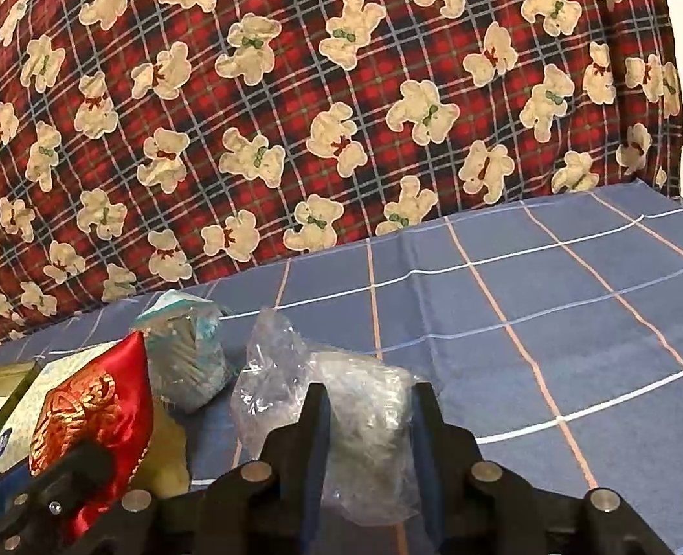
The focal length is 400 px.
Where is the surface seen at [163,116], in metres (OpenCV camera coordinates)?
(-0.189, -0.170, 0.366)

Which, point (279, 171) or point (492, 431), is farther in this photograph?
point (279, 171)

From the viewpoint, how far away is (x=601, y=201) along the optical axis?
364 millimetres

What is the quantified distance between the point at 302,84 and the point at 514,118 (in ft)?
0.738

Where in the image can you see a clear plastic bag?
[362, 429]

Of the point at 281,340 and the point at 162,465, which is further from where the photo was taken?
the point at 162,465

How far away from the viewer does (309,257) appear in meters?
0.432

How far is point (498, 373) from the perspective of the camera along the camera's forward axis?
211 millimetres

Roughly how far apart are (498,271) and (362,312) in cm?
11.6

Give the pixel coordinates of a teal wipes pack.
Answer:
(187, 357)

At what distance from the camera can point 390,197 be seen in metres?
0.427

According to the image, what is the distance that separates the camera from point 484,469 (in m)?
0.074

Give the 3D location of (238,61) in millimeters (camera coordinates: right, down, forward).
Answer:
(-105, -216, 347)

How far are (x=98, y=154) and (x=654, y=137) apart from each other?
641 millimetres

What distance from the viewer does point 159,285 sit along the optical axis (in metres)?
0.473

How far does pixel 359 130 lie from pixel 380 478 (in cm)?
35.4

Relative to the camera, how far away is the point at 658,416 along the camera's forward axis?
14.3 centimetres

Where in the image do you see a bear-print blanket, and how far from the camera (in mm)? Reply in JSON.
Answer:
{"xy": [297, 41], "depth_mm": 347}

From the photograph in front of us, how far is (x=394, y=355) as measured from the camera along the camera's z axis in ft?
0.829

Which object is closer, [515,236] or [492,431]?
[492,431]
